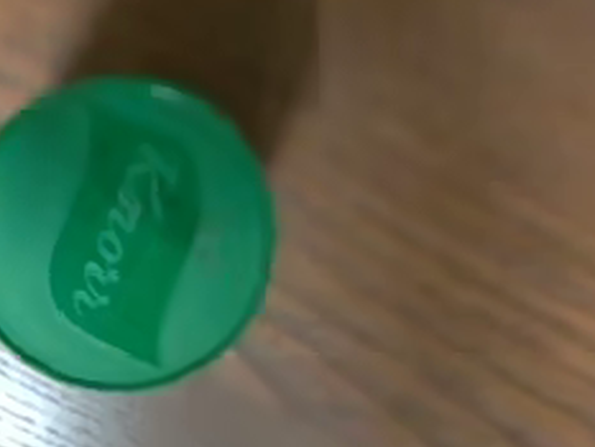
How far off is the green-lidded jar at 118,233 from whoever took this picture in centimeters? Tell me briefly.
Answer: Somewhere near 16.6 centimetres.
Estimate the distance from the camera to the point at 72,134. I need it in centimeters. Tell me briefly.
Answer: Close to 16.1 centimetres.
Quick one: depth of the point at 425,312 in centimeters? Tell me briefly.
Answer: It's roughly 27.1 centimetres from the lens.
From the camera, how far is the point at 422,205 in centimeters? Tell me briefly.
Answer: Estimated at 26.5 centimetres.
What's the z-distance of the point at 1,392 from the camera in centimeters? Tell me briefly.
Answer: It's about 25.2 centimetres away.
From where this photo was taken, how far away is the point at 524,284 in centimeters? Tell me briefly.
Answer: Maybe 27.4 centimetres.
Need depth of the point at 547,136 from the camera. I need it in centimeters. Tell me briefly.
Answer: I'd estimate 26.7 centimetres.
